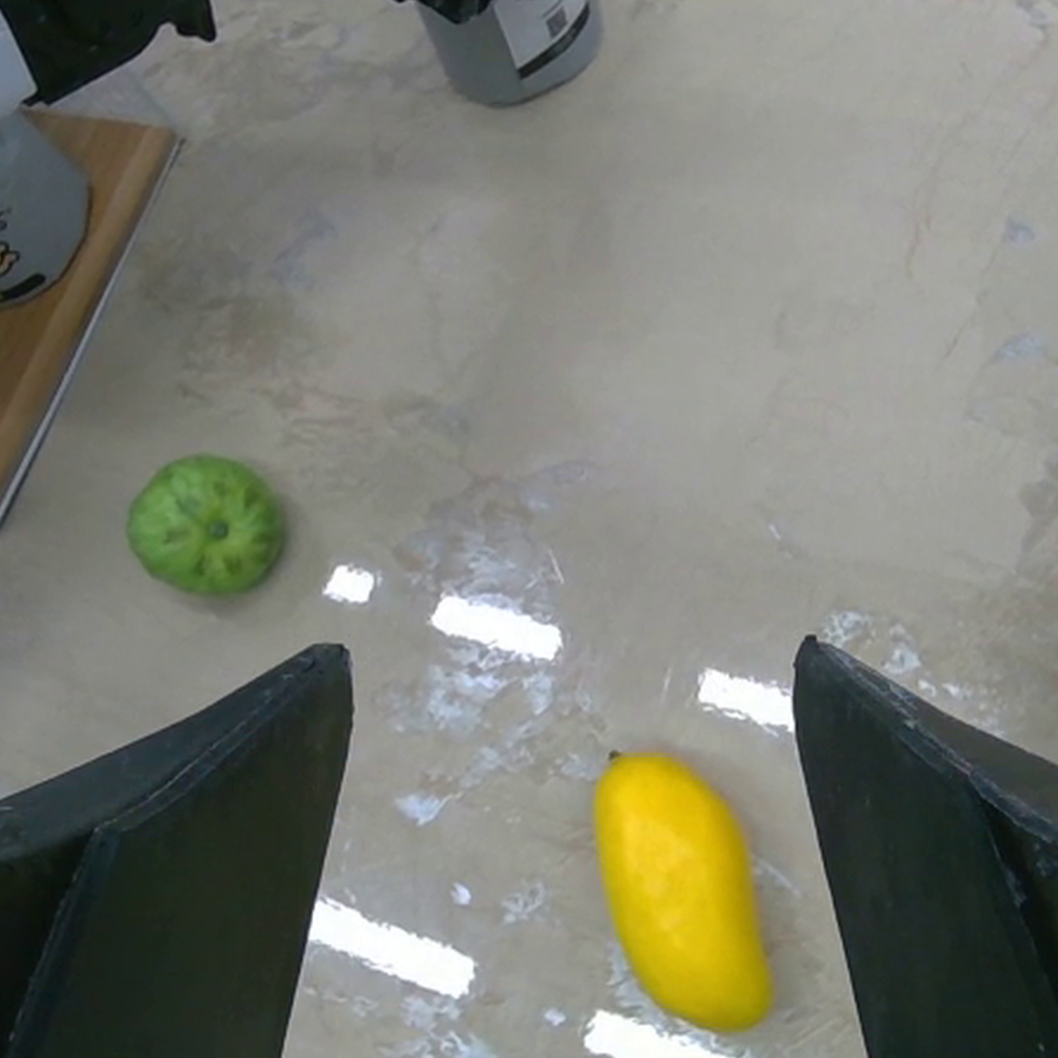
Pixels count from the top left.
- width across the yellow mango seen at x=678, y=872: 61 mm
- depth of the yellow mango seen at x=678, y=872: 384 mm
- the yellow mango seen at x=678, y=872 len: 111 mm
- the green fruit seen at x=209, y=521 measured width: 75 mm
